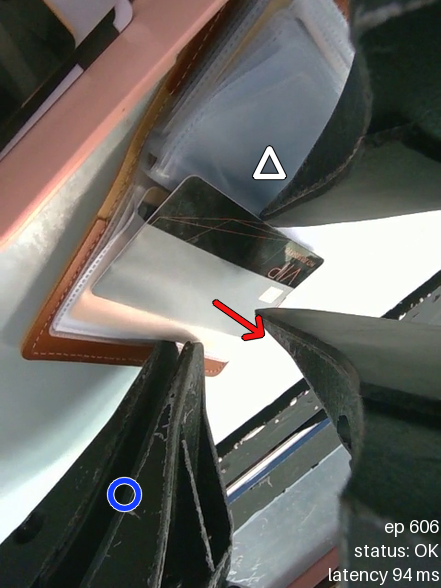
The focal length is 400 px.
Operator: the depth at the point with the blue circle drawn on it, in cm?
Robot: I'd say 12.4cm.
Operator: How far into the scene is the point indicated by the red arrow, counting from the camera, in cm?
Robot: It's about 21.5cm away.
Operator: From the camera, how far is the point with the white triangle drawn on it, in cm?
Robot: The point with the white triangle drawn on it sits about 12.8cm away.
